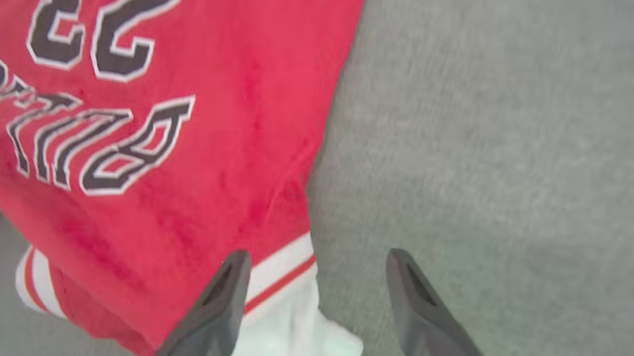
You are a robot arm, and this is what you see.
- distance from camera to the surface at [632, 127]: 17.2 centimeters.
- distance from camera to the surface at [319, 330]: 15.7 centimeters.
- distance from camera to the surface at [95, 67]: 20.5 centimeters.
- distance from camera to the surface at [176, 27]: 20.2 centimeters.
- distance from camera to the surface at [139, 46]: 20.3 centimeters.
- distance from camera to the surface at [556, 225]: 16.4 centimeters.
